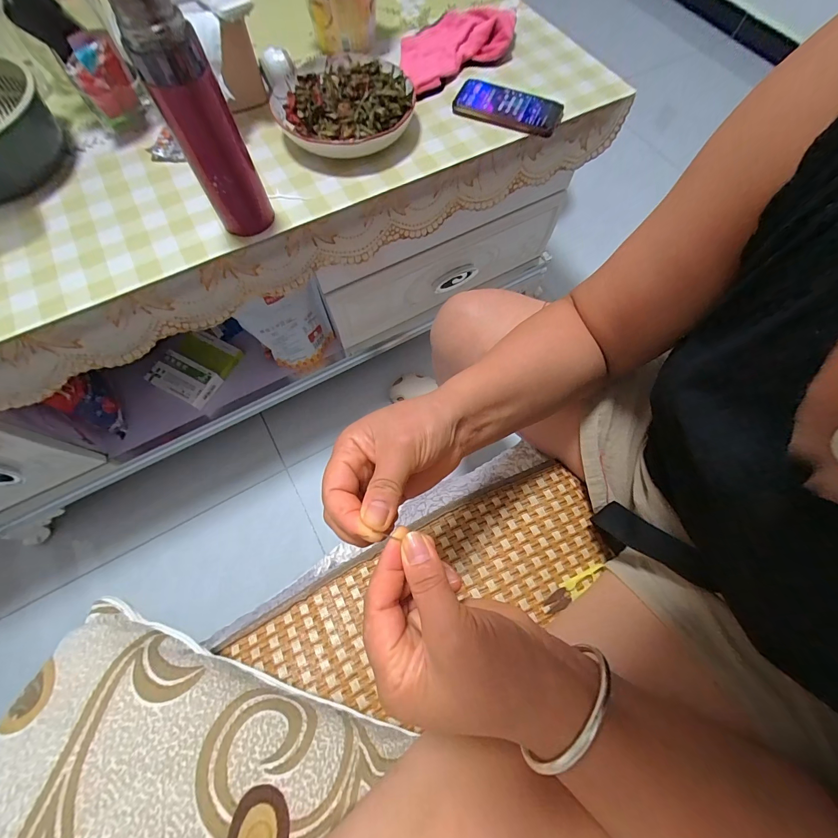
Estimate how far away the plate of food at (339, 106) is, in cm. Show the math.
Edges: (269, 104), (415, 104)
Actual size ≈ 22.7 cm
Apparent size = 415 - 269 = 146 px
Focal length ≈ 360 px
Distance from the camera = focal length × actual size / apparent size = 360 × 22.7 / 146 = 56.0 cm
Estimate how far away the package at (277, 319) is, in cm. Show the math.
Edges: (235, 319), (318, 289)
Actual size ≈ 18.2 cm
Apparent size = √((318 - 235)² + (319 - 289)²) = 88 px
Distance from the camera = focal length × actual size / apparent size = 360 × 18.2 / 88 = 74.5 cm
